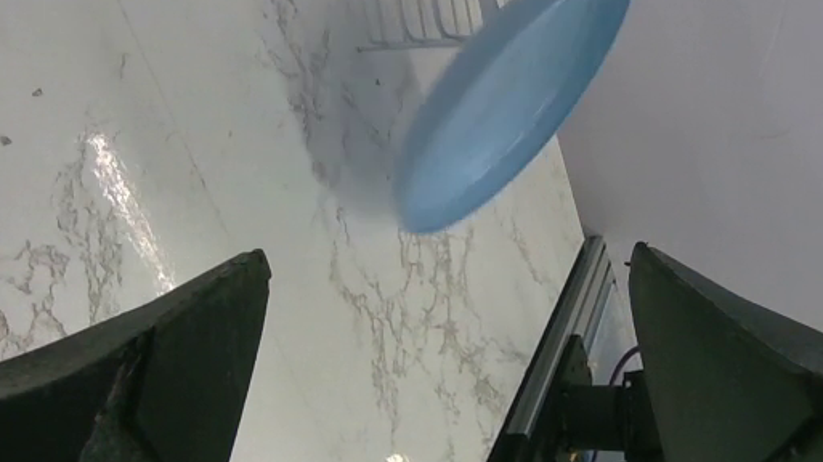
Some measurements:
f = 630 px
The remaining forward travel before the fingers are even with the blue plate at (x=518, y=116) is 20 centimeters.
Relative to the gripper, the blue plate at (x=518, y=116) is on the right.
